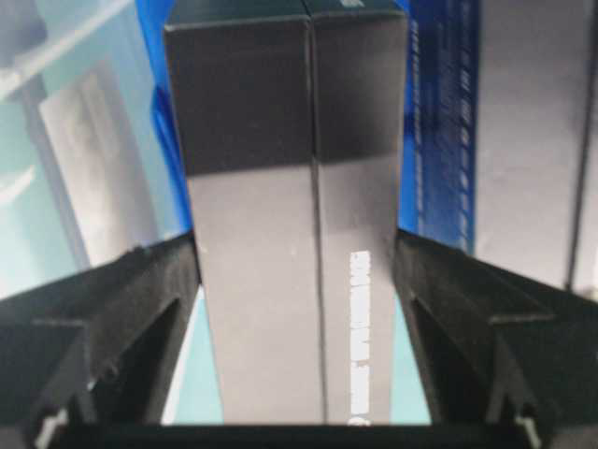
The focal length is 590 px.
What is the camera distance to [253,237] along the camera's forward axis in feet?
0.48

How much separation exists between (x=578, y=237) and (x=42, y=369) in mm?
176

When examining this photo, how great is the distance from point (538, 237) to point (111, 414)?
5.79 inches

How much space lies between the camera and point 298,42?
4.74 inches

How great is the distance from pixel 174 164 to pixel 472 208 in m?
0.12

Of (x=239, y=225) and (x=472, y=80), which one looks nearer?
(x=239, y=225)

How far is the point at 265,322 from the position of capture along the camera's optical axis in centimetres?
15.9

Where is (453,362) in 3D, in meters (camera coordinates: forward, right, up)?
(0.129, 0.036, -0.031)

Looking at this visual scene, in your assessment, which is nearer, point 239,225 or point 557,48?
point 239,225

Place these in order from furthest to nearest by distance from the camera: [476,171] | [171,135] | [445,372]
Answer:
1. [171,135]
2. [476,171]
3. [445,372]

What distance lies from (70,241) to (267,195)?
5.6 centimetres

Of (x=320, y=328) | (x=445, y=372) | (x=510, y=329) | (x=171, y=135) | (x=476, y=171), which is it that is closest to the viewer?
(x=510, y=329)

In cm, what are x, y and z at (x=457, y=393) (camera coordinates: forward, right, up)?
(12.4, 3.5, -3.6)

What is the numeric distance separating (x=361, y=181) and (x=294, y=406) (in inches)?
2.98

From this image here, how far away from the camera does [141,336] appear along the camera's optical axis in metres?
0.14

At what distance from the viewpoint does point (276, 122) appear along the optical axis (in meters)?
0.13

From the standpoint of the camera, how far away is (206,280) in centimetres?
15.1

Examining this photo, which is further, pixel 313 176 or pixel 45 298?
pixel 313 176

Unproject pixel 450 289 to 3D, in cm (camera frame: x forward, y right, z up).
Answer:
(11.5, 3.1, -1.3)

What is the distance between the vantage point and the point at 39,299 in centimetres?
10.5

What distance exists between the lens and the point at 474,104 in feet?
0.60

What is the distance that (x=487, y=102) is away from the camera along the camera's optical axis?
17.9 cm

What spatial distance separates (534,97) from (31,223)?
14.4 centimetres
